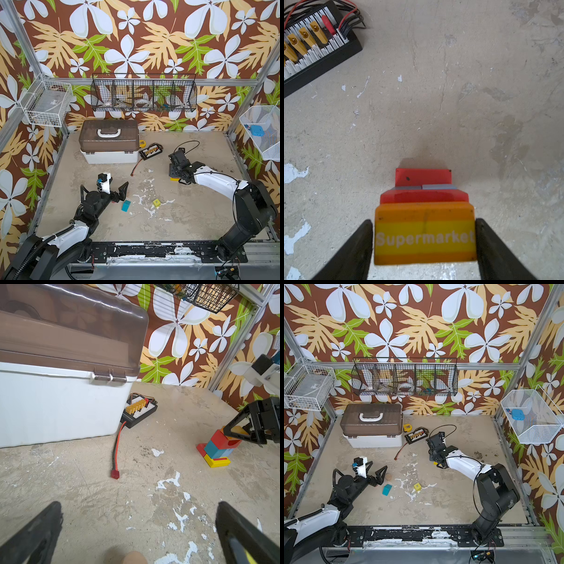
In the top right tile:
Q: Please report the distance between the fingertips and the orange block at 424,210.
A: 0.018 meters.
